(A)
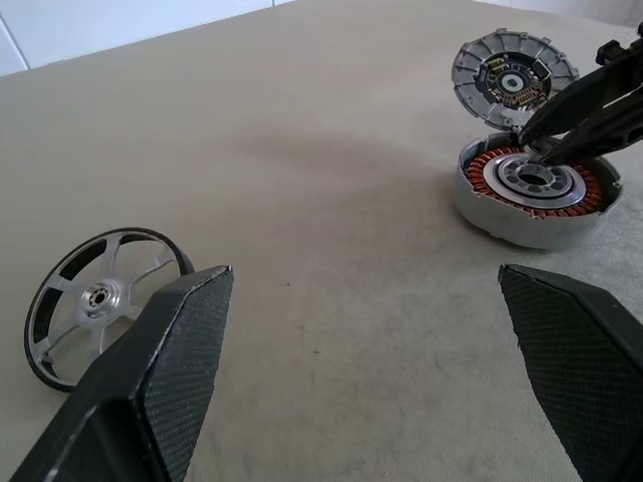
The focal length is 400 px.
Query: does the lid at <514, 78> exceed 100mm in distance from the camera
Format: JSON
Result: {"value": true}
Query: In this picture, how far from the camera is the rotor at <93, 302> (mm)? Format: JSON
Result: {"value_mm": 191}
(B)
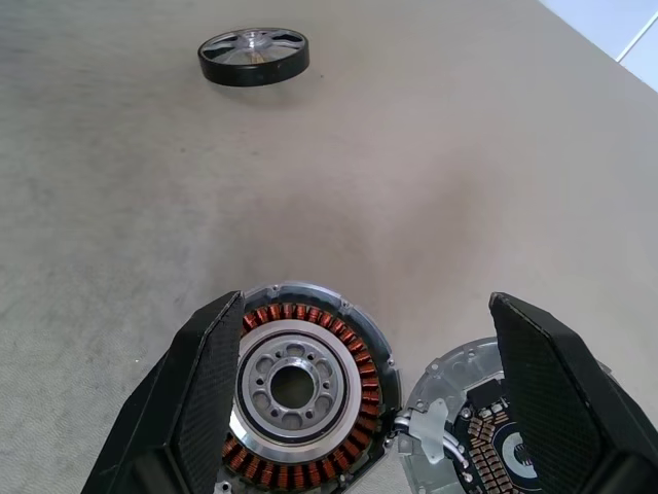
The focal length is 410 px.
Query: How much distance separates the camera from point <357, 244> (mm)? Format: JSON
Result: {"value_mm": 244}
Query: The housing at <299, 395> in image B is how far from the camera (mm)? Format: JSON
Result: {"value_mm": 164}
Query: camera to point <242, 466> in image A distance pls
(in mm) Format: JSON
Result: {"value_mm": 159}
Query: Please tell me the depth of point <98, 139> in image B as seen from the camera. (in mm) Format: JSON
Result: {"value_mm": 253}
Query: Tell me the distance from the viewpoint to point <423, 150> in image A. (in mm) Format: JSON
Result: {"value_mm": 317}
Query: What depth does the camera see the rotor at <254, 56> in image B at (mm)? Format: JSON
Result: {"value_mm": 297}
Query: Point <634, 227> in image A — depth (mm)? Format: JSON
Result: {"value_mm": 256}
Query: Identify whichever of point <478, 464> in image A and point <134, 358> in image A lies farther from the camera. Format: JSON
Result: {"value": "point <478, 464> in image A"}
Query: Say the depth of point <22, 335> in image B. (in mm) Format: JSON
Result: {"value_mm": 178}
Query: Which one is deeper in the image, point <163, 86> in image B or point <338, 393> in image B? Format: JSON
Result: {"value": "point <163, 86> in image B"}
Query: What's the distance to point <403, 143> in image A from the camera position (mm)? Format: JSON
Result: {"value_mm": 325}
